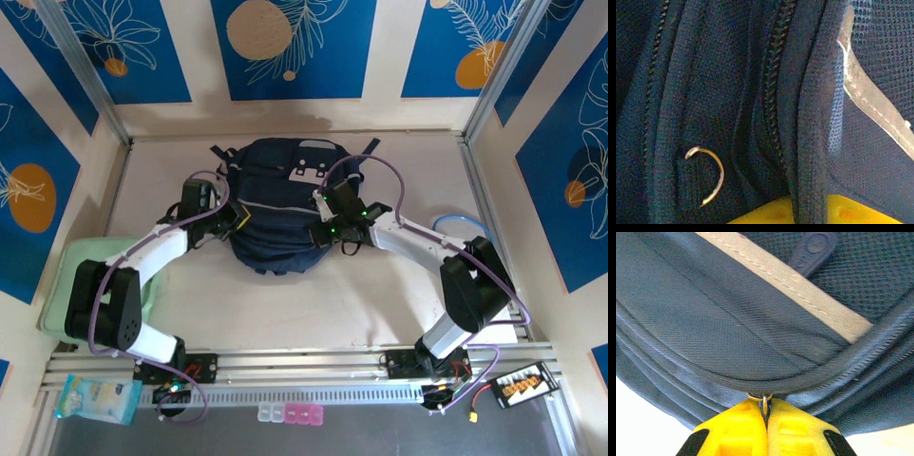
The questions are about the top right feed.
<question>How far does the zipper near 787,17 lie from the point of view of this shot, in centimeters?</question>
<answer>7.7 cm</answer>
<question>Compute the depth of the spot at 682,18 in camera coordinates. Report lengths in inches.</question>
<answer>3.3 in</answer>
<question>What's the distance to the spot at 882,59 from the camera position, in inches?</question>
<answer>4.1 in</answer>
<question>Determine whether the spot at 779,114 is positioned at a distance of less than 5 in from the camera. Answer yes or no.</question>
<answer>Yes</answer>
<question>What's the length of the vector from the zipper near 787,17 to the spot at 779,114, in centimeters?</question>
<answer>2.2 cm</answer>
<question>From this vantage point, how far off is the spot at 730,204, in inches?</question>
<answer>3.8 in</answer>
